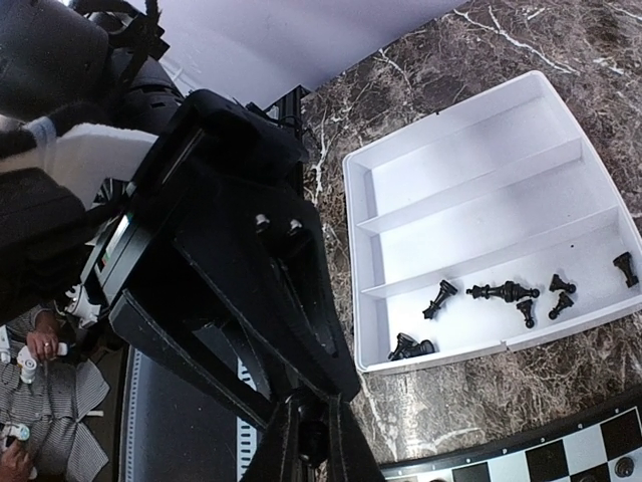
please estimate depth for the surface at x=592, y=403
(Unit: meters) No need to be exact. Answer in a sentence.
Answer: Measured from the camera, the surface at x=592, y=403 is 0.19 m away.
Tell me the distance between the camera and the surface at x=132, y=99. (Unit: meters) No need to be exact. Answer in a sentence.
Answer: The surface at x=132, y=99 sits 0.13 m from the camera.
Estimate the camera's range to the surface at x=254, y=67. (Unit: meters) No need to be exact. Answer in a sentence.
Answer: The distance from the camera to the surface at x=254, y=67 is 0.65 m.
